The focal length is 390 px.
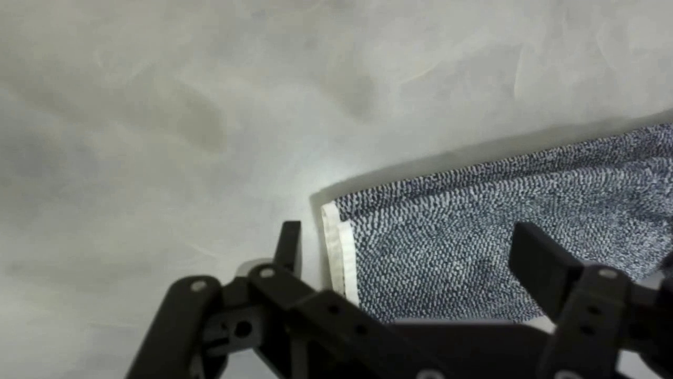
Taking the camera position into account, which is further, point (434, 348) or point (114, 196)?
point (114, 196)

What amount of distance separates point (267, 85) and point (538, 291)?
0.511 feet

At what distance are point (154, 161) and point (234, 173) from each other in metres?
0.040

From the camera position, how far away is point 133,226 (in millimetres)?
206

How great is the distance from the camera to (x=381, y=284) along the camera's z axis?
0.239m

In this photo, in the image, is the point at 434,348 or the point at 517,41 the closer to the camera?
the point at 434,348

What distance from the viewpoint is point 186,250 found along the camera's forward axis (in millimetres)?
219

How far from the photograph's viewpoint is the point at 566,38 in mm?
244

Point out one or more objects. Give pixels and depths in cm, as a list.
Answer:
- hem (348, 262): 22.2 cm

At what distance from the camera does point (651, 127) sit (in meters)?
0.284

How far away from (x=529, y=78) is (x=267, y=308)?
224 mm

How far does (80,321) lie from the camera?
0.216 metres

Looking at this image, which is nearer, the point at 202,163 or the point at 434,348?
the point at 434,348

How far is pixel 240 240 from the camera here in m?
0.227

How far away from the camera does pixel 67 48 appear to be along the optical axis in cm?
17.2

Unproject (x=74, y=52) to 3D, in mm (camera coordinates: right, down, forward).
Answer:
(-119, -62, 173)

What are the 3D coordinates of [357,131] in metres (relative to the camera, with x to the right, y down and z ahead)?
(0.011, -0.035, 0.225)

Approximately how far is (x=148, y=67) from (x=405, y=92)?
0.445 feet
